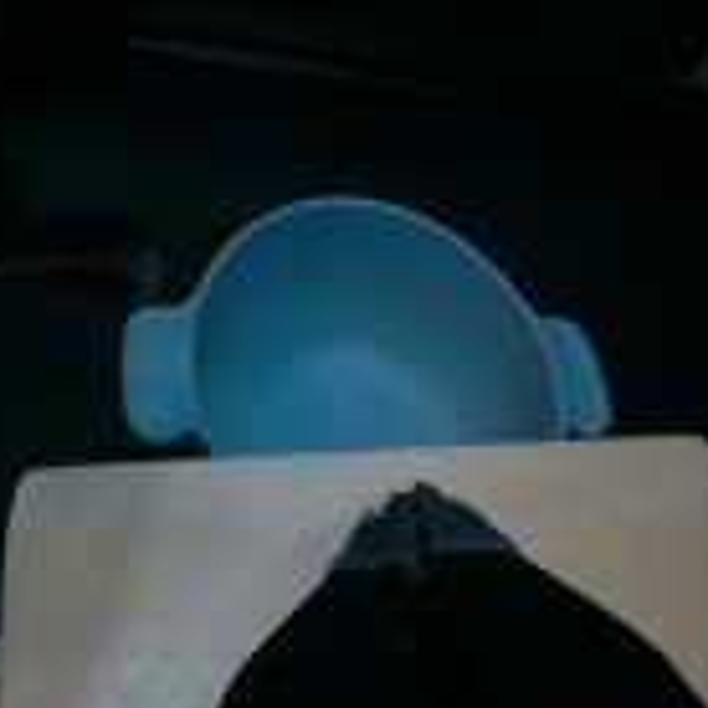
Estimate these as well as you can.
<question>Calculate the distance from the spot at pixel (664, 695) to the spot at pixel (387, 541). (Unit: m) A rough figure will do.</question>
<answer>Estimated: 0.05 m.</answer>
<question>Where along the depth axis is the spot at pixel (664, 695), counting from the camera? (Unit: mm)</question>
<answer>78 mm from the camera.</answer>
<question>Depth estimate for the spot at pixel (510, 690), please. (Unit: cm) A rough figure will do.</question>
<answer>It's 8 cm away.</answer>
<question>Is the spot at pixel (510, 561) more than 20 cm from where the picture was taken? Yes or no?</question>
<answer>No.</answer>
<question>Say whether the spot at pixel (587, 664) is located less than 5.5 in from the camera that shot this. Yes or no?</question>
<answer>Yes.</answer>
